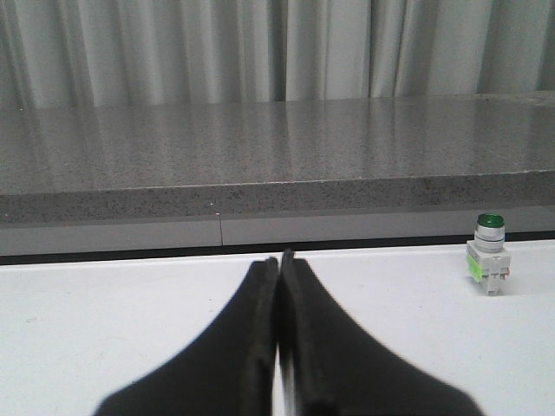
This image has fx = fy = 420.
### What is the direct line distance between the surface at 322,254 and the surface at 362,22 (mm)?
715 mm.

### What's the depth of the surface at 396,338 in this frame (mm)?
388 mm.

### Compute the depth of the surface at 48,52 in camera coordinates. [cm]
107.2 cm.

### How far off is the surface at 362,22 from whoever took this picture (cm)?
103.8 cm.

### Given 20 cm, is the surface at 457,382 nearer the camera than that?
No.

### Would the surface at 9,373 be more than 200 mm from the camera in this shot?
Yes.

